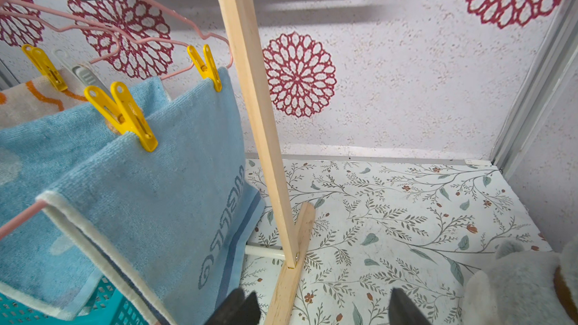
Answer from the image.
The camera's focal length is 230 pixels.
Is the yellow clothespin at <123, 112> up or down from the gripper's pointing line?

In the gripper frame, the vertical direction toward the yellow clothespin at <123, 112> is up.

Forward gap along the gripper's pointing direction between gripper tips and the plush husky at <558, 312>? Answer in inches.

Moving straight along its axis, the tool tip reaches the level of the plush husky at <558, 312> after 2.4 in.

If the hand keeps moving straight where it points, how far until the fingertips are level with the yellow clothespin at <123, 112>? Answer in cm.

Along the tool axis, the yellow clothespin at <123, 112> sits beyond the tool tip by 11.9 cm.

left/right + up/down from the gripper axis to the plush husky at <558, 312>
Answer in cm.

In the gripper's frame, pointing the fingers straight at the plush husky at <558, 312> calls for a shift of 19.8 cm to the right and 9.6 cm down.

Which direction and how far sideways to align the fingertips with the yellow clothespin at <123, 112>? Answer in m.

The left-right offset of the yellow clothespin at <123, 112> with respect to the end effector is 0.155 m to the left.

